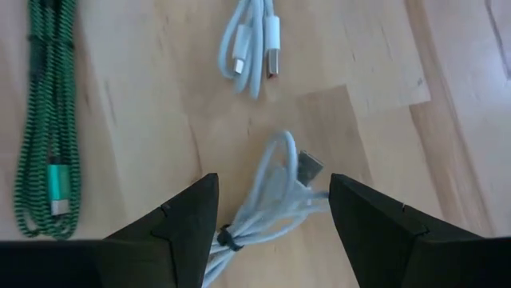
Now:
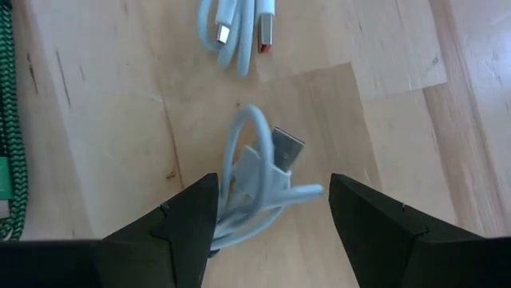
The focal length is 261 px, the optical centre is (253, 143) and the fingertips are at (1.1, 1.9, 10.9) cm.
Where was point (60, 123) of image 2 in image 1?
[107, 138]
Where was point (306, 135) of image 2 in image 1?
[309, 146]
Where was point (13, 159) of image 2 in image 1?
[71, 166]
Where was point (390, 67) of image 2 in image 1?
[380, 88]
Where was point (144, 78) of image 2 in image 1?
[174, 102]
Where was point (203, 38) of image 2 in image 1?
[222, 69]
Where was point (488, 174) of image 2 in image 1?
[471, 180]
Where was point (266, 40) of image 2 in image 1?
[273, 70]
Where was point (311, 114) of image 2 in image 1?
[312, 128]
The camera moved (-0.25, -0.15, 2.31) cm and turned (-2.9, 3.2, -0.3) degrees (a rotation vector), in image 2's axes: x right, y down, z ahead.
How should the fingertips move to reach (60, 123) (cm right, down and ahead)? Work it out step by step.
Match in image 1: (107, 138)
Lens distortion: small
Corrected for the turn = (107, 138) rotated by (2.9, -3.2, 0.3) degrees = (87, 124)
Disparity in x = 87 − 60 = 27 px
Pixels from centre = 87 − 253 = -166 px
Depth = (focal length × move right − pixels from centre × move ahead) / disparity = (261 × (-0.25) − (-166) × 2.31) / 27 = (-65.25 − (-383.46)) / 27 = 318.21 / 27 = 11.8 cm
Right of the camera = (x − centre x) × depth / focal length = (60 − 253) × 11.8 / 261 = -8.7 cm
Down from the camera = (y − centre y) × depth / focal length = (123 − 143) × 11.8 / 261 = -0.9 cm
From the fingertips = (right, down, depth) − fingertips = (-8.7, -0.9, 11.8) − (1.1, 1.9, 10.9) = (-9.8, -2.8, 0.9) cm
If I closed now, would that point be between the fingertips? no
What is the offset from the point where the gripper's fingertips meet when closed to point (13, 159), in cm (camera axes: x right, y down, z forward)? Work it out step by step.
Match in image 1: (71, 166)
Lens distortion: small
Corrected for the turn = (71, 166) rotated by (2.9, -3.2, 0.3) degrees = (49, 152)
Disparity in x = 49 − 13 = 36 px
Pixels from centre = 49 − 253 = -204 px
Depth = (focal length × move right − pixels from centre × move ahead) / disparity = (261 × (-0.25) − (-204) × 2.31) / 36 = (-65.25 − (-471.24)) / 36 = 405.99 / 36 = 11.3 cm
Right of the camera = (x − centre x) × depth / focal length = (13 − 253) × 11.3 / 261 = -10.4 cm
Down from the camera = (y − centre y) × depth / focal length = (159 − 143) × 11.3 / 261 = 0.7 cm
From the fingertips = (right, down, depth) − fingertips = (-10.4, 0.7, 11.3) − (1.1, 1.9, 10.9) = (-11.5, -1.2, 0.4) cm
If I closed now, would that point be between the fingertips? no
